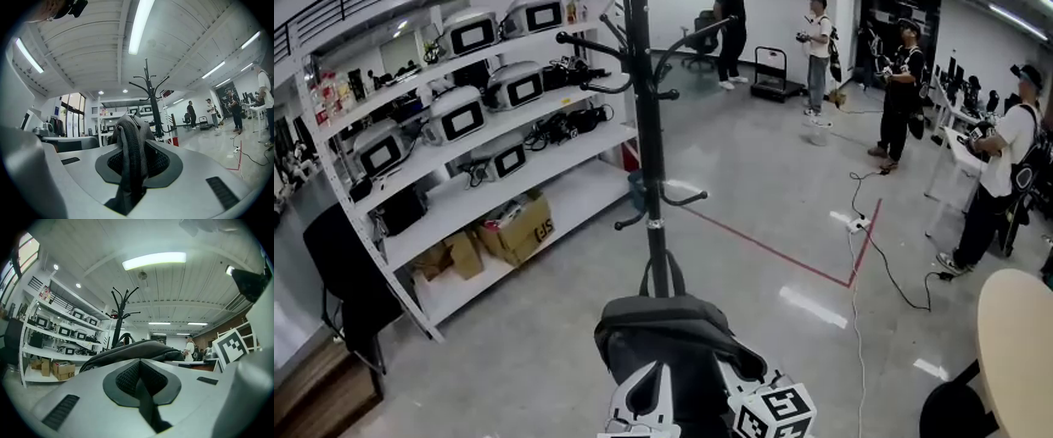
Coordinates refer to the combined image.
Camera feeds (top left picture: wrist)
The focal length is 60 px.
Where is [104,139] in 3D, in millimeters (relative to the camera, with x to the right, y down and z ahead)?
(-1006, 862, 1640)

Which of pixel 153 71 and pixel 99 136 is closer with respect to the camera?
pixel 99 136

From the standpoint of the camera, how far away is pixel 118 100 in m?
1.690

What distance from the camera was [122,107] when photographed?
2.244 metres

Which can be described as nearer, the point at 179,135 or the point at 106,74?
the point at 106,74

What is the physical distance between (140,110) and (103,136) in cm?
138.9

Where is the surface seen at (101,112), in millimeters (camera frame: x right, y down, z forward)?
(-979, 72, 1493)

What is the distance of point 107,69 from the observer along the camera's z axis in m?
1.682

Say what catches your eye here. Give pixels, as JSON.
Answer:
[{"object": "mesh shoulder strap", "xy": [130, 145]}]

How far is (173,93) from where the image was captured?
4.349 m

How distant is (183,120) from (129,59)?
519.6cm

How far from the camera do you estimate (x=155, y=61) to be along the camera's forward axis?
66.44 inches

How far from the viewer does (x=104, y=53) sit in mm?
1163

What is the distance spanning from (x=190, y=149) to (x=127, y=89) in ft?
10.742

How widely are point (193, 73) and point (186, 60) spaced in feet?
4.148

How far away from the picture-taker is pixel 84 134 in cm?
450.4

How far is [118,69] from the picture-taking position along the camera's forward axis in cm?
160.3

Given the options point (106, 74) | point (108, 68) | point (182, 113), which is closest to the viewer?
point (108, 68)
